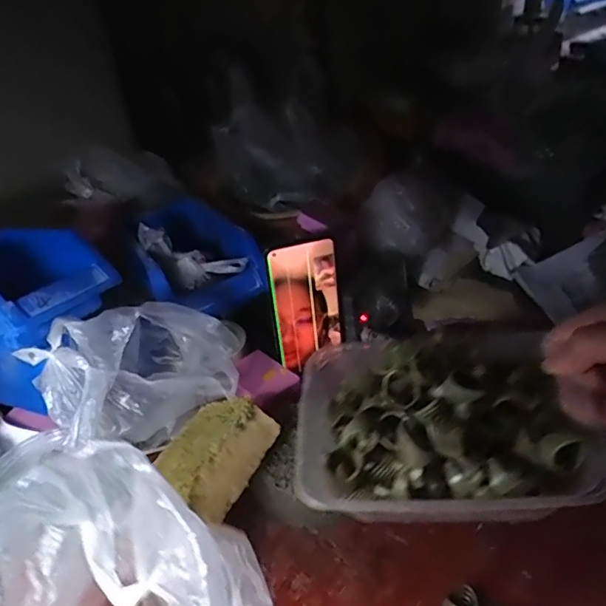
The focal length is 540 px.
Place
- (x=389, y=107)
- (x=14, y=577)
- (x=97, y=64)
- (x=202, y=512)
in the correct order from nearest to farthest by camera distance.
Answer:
(x=14, y=577) → (x=202, y=512) → (x=389, y=107) → (x=97, y=64)

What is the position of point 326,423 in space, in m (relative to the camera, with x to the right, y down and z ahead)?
(0.015, 0.077, 0.346)

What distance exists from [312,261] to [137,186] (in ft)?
1.046

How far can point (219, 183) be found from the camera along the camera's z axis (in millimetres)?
731

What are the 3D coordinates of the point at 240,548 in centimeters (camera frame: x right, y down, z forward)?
(-3.9, 15.2, 33.2)

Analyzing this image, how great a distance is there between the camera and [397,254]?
2.078 ft

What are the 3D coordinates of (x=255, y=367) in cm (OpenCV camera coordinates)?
(-5.1, 6.9, 57.0)

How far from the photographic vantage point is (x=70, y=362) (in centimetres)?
43.8

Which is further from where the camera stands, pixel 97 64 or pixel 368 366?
pixel 97 64

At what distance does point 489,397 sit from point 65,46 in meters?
1.261

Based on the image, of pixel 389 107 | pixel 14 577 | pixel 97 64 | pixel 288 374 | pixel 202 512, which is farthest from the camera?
pixel 97 64

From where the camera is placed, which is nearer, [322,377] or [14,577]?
[14,577]

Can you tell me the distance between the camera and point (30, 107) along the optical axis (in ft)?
4.002

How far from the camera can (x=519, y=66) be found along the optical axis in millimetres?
670

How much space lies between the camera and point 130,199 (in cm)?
72.6

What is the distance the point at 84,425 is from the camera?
16.08 inches

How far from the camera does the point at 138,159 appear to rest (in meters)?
0.745

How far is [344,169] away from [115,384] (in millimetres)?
412

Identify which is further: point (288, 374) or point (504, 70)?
point (504, 70)

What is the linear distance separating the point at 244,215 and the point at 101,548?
516 millimetres

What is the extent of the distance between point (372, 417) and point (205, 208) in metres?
0.396

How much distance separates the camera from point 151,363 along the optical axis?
55.8 cm

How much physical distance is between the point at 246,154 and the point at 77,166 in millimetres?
215
